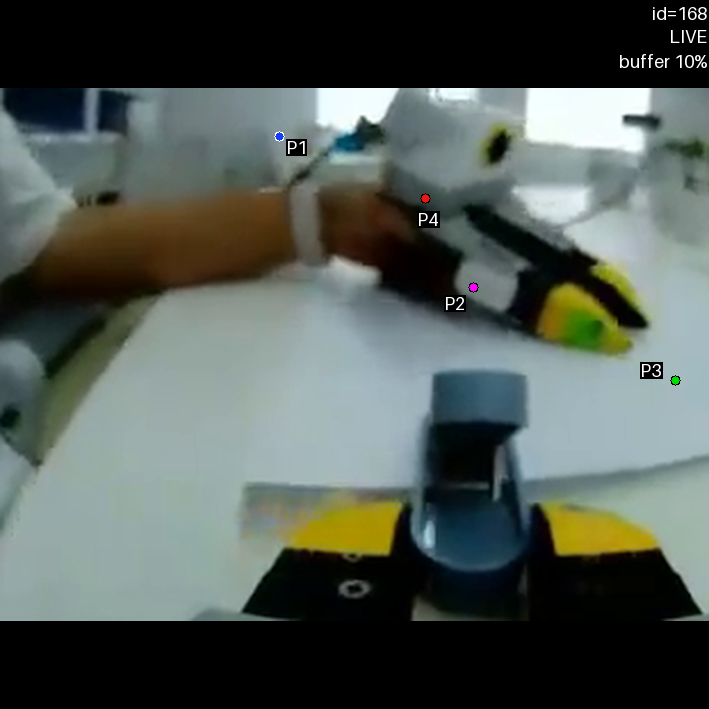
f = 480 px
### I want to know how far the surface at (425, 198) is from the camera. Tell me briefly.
Approximately 274 mm.

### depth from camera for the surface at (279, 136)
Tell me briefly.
Looks like 3943 mm.

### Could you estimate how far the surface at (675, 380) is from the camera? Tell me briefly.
About 193 mm from the camera.

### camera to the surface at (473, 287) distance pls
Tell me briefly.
About 259 mm from the camera.

